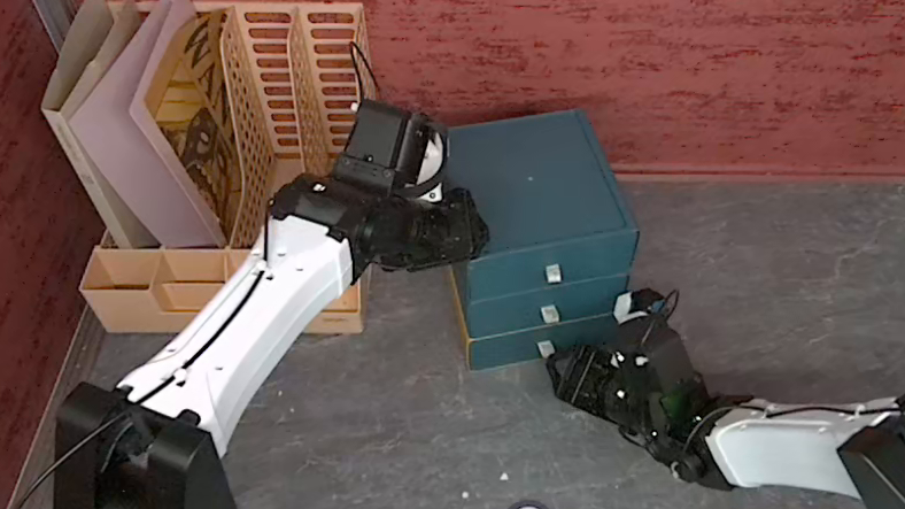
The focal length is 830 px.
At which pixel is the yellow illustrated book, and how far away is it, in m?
(183, 106), 0.987 m
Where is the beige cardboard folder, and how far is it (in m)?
(99, 32), 0.975 m
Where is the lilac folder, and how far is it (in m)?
(100, 117), 0.901 m
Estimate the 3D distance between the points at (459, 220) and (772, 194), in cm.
64.0
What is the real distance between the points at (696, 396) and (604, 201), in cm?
24.0
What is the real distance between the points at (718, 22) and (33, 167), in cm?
86.8
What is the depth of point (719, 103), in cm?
117.2
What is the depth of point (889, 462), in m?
0.512
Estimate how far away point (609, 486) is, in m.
0.936
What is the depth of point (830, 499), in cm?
92.4
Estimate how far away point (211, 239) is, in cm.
102.5
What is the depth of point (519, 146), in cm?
95.4
